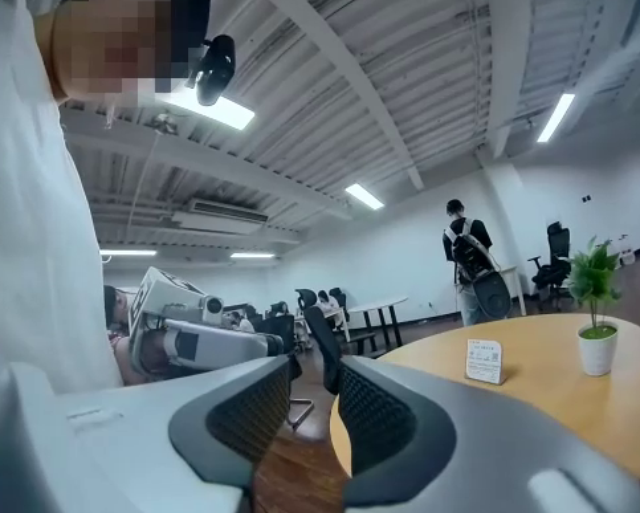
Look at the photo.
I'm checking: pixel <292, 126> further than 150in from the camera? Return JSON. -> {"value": false}
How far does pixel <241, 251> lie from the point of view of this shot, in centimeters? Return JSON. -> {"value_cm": 521.4}
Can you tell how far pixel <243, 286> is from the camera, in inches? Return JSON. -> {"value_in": 207.0}
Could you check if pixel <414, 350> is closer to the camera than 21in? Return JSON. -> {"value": false}
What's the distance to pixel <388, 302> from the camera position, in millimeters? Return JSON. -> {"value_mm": 2965}
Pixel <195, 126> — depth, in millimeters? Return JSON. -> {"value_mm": 1798}
